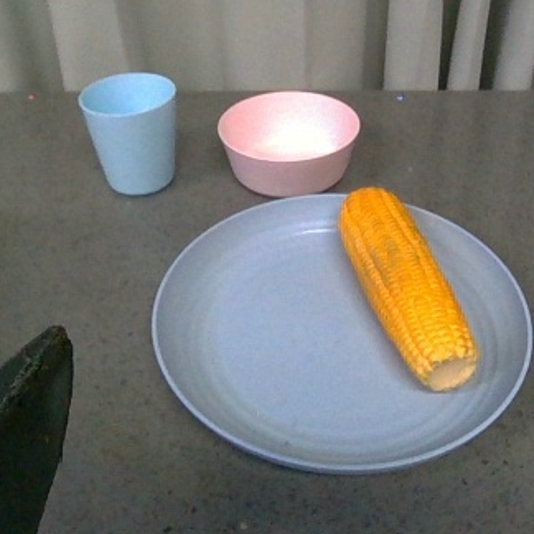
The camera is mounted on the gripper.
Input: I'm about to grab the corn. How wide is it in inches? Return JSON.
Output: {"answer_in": 1.9}
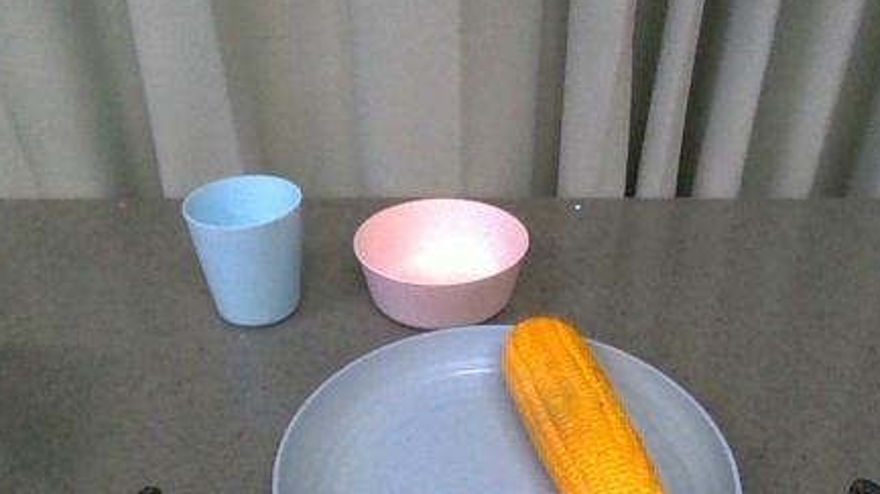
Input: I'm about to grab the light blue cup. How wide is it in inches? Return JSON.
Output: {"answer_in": 2.6}
